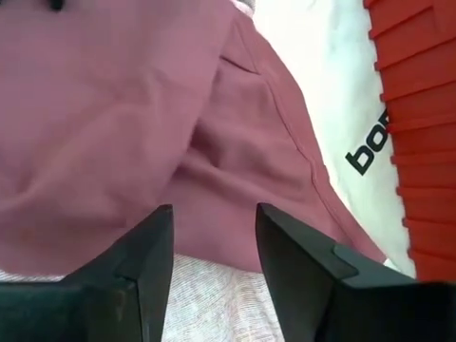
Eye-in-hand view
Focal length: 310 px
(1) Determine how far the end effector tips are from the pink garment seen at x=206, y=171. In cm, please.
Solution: 3.9
